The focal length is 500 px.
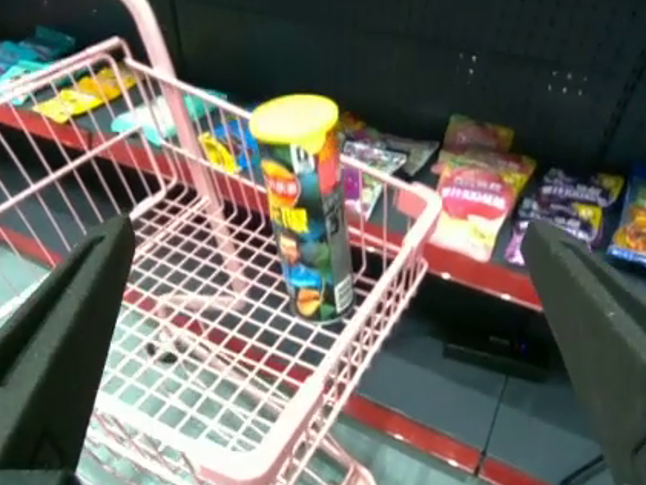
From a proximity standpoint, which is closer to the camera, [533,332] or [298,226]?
[298,226]

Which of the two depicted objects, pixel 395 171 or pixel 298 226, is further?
pixel 395 171

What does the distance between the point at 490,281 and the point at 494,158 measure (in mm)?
258

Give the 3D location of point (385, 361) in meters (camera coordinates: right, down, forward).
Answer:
(0.128, 0.243, 1.021)

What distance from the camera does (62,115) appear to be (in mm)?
968

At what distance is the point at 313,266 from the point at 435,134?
22.98 inches

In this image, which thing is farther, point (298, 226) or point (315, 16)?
point (315, 16)

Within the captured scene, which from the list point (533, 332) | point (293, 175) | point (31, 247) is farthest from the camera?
point (31, 247)

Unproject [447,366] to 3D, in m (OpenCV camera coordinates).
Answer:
(0.250, 0.250, 1.015)

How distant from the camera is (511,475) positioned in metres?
0.890

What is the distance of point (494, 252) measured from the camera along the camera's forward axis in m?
0.699

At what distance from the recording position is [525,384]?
3.249 feet

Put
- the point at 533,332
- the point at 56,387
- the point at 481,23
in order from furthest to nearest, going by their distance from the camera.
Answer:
the point at 533,332 → the point at 481,23 → the point at 56,387

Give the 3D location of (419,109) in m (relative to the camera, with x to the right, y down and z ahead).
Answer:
(0.173, -0.238, 0.915)

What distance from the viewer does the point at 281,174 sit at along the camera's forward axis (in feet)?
1.251

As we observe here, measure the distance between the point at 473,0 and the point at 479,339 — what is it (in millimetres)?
611

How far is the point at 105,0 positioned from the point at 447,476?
1.224 m

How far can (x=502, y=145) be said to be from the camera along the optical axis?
882 millimetres

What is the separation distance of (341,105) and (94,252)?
3.002 feet

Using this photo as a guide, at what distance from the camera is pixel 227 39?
0.994 meters

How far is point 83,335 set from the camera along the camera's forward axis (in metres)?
0.090

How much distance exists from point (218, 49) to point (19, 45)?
0.589 meters

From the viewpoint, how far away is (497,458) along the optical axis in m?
0.895
